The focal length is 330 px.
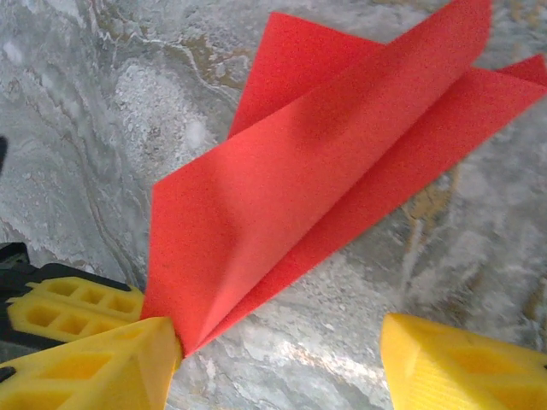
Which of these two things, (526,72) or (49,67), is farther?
(49,67)

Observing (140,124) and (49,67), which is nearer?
(140,124)

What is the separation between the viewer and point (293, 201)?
104 millimetres

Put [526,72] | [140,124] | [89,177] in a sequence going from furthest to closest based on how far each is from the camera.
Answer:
[89,177] > [140,124] > [526,72]

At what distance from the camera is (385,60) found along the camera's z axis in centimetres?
8.7

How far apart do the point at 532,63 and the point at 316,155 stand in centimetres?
5.6

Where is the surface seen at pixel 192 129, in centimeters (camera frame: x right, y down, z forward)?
(-3.6, -3.3, 14.5)

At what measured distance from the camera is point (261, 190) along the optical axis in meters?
0.105

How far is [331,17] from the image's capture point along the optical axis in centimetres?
10.6

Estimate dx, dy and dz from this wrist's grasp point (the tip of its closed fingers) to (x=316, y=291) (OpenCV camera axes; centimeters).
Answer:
(1.4, -0.5, 2.4)

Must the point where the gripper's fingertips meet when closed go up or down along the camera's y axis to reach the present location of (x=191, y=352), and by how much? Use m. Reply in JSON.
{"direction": "down", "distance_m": 0.026}

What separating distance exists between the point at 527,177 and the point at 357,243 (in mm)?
48

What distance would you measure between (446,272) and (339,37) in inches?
3.06

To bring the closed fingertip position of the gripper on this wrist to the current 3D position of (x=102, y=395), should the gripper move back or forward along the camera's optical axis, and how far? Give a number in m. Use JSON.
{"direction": "back", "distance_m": 0.036}

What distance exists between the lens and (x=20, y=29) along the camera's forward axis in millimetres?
232

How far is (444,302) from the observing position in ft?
0.311

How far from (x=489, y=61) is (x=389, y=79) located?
2.5cm

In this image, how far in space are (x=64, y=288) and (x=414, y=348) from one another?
13.8 cm

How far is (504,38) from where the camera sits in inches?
3.23

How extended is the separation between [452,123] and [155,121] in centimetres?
12.8

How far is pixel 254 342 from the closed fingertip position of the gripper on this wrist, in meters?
0.048

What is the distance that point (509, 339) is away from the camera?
0.284 ft

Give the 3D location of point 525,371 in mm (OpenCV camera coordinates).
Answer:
(46, 31, 61)

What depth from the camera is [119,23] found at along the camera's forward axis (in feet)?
0.553

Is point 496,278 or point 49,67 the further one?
point 49,67

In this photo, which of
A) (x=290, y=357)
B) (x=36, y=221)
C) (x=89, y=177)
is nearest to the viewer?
(x=290, y=357)

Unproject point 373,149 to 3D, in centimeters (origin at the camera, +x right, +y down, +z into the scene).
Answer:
(2.7, -1.5, 9.3)
